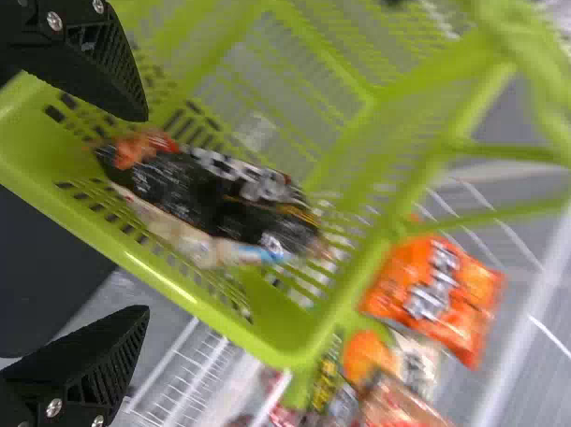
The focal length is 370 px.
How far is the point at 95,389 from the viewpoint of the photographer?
10.5 cm

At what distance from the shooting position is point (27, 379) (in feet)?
0.31

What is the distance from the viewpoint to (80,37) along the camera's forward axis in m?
0.12

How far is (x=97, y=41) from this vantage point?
0.12m

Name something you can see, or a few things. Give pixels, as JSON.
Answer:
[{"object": "basket", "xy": [170, 294]}, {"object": "dark snack bag", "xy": [216, 200]}]

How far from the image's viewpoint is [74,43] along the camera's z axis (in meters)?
0.12

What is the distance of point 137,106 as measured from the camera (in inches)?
5.95

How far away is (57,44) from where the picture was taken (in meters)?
0.12
